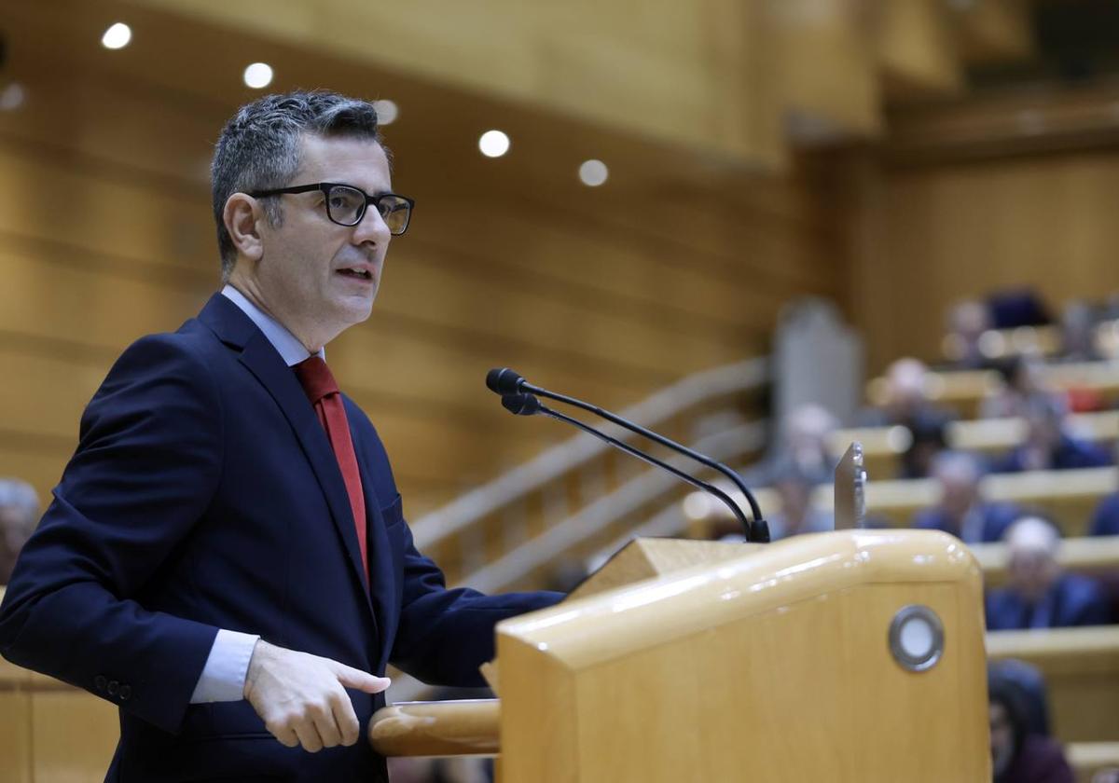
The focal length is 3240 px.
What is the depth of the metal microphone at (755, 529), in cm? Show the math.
Edges: (489, 371), (768, 525)
Actual span across the line of sight ≈ 30.4 cm
Span in pixels = √((768 - 489)² + (525 - 371)²) = 319 px
Distance from the camera = focal length × actual span / span in pixels = 3240 × 30.4 / 319 = 308.8 cm
